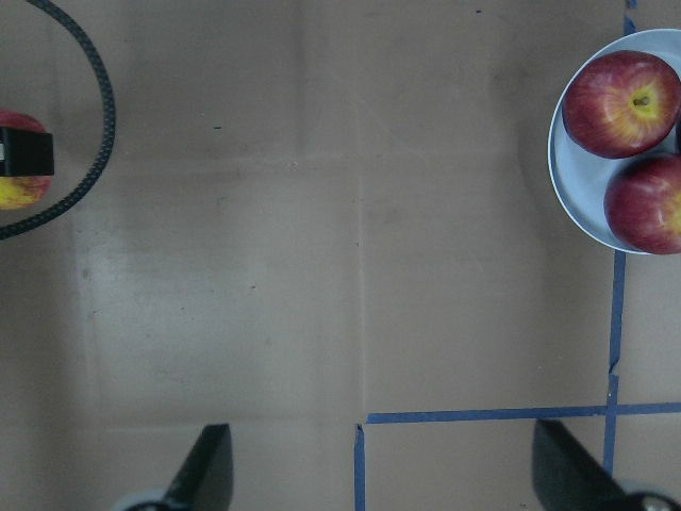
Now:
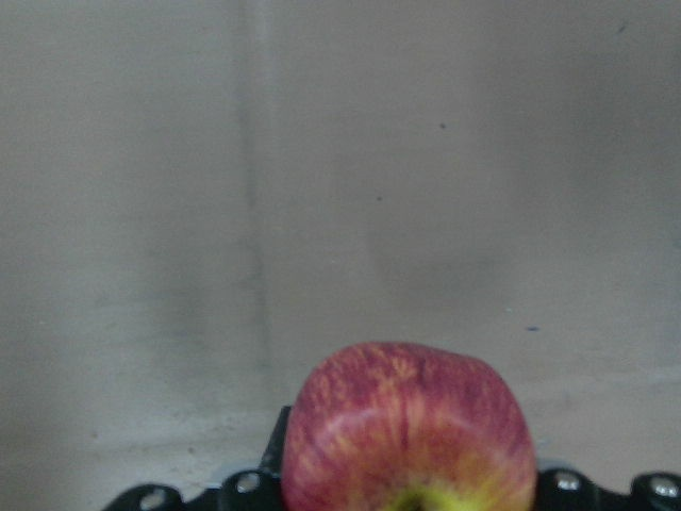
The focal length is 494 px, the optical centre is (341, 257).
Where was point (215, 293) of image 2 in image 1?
[30, 91]
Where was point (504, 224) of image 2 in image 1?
[201, 60]
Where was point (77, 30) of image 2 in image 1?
out of view
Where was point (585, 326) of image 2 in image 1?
[248, 127]
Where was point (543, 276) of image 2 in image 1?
[223, 94]
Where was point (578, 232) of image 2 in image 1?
[246, 69]
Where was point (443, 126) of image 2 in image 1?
out of view
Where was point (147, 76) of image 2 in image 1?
out of view
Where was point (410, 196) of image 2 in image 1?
[144, 39]
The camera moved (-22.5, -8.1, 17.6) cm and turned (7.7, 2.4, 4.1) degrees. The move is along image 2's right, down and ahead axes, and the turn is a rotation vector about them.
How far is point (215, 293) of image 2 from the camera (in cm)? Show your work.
Same point in image 1: (30, 91)
Lens distortion: small
Corrected for the turn = (30, 91) rotated by (-7.7, -2.4, -4.1) degrees = (2, 181)
Parallax in x = 2 - 215 = -213 px
Pixels from centre = 2 - 341 = -339 px
Depth = (focal length · move right - pixels from centre · move ahead) / parallax = (494 · (-22.5) - (-339) · 17.6) / (-213) = (-11115 - (-5966.4)) / (-213) = -5148.6 / (-213) = 24.2 cm
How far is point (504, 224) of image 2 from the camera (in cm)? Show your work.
Same point in image 1: (201, 60)
Lens distortion: small
Corrected for the turn = (201, 60) rotated by (-7.7, -2.4, -4.1) degrees = (174, 142)
Parallax in x = 174 - 504 = -330 px
Pixels from centre = 174 - 341 = -167 px
Depth = (focal length · move right - pixels from centre · move ahead) / parallax = (494 · (-22.5) - (-167) · 17.6) / (-330) = (-11115 - (-2939.2)) / (-330) = -8175.8 / (-330) = 24.8 cm
